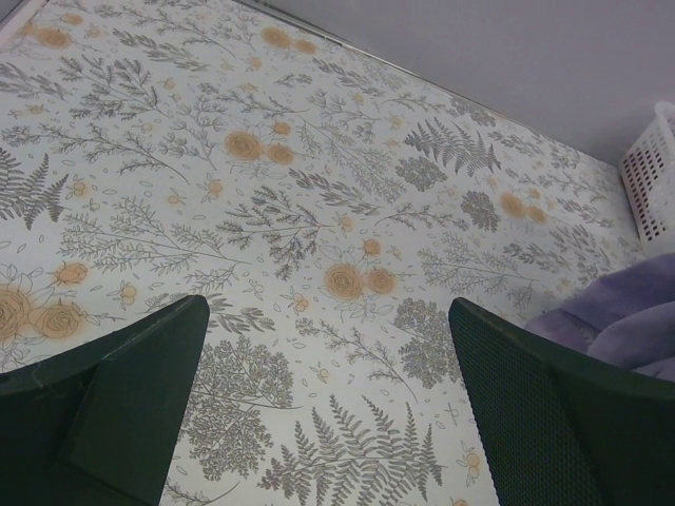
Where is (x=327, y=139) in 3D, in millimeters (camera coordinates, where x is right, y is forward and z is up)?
(-2, 490, 139)

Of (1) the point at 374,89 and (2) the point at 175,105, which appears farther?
(1) the point at 374,89

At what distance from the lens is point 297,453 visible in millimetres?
320

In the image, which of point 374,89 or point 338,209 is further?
point 374,89

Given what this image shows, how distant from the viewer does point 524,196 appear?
0.57m

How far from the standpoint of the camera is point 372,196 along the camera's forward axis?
1.551ft

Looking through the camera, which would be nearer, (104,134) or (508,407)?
(508,407)

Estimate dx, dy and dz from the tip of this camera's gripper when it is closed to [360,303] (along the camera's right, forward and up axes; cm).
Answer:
(3.1, 25.3, -2.7)

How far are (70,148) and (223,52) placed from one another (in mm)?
224

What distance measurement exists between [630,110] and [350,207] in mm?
520

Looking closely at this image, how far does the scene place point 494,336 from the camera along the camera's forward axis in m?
0.11

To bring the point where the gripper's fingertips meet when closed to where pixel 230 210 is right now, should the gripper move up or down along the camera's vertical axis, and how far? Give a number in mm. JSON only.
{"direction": "up", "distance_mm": 63}

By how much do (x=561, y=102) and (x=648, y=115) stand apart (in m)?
0.14

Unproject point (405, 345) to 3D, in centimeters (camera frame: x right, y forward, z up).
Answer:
(7.3, 39.8, -8.5)

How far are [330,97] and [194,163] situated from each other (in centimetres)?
21.1

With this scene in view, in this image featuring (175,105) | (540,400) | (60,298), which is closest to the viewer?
(540,400)

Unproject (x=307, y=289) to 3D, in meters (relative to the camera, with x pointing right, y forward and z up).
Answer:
(-0.020, 0.389, -0.031)

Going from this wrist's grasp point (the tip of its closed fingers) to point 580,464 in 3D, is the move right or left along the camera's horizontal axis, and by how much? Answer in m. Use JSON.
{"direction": "right", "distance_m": 0.045}

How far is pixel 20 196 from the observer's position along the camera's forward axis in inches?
13.30

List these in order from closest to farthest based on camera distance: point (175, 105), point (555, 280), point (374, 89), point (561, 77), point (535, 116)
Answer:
point (175, 105) → point (555, 280) → point (374, 89) → point (561, 77) → point (535, 116)

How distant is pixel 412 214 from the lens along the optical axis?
481mm

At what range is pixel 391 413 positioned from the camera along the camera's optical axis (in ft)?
1.19

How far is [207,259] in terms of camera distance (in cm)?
36.9

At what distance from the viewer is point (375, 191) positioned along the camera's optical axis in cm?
47.8

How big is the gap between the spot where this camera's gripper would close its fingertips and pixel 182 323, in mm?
49

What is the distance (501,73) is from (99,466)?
2.307 feet

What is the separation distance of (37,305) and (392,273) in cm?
31.2
